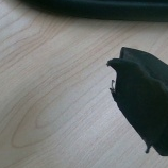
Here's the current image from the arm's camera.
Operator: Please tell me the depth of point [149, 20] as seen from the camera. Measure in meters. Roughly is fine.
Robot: About 0.20 m from the camera.
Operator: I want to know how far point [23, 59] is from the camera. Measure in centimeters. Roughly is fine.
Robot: It's roughly 17 cm from the lens.
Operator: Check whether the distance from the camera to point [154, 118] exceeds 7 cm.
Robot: Yes
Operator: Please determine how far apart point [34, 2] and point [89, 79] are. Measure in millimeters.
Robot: ~74 mm
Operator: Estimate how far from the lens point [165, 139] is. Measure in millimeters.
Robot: I'd say 87 mm.
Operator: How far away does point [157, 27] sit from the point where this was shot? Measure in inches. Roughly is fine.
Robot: Point [157, 27] sits about 8 in away.
